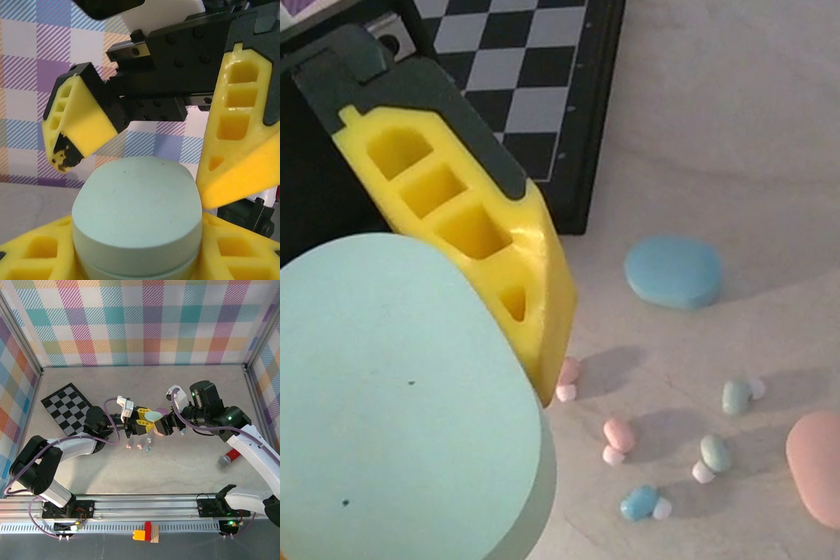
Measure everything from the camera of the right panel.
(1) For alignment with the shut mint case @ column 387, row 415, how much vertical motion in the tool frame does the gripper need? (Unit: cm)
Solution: 1.7 centimetres up
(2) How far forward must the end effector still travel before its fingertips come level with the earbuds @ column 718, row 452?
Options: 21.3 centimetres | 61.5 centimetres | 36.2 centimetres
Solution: 21.3 centimetres
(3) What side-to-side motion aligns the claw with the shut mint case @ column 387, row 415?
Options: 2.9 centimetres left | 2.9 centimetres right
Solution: 2.9 centimetres left
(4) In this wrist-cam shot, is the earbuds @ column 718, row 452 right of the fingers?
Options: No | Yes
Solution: Yes
